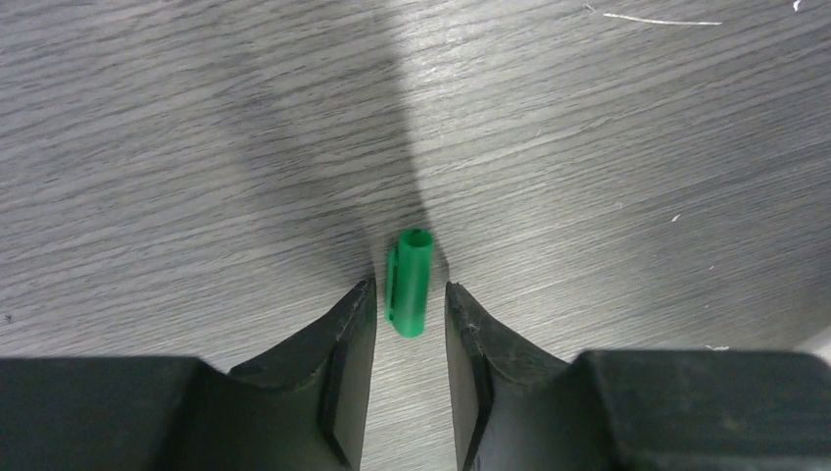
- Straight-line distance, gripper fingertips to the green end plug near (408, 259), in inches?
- 0.7 in
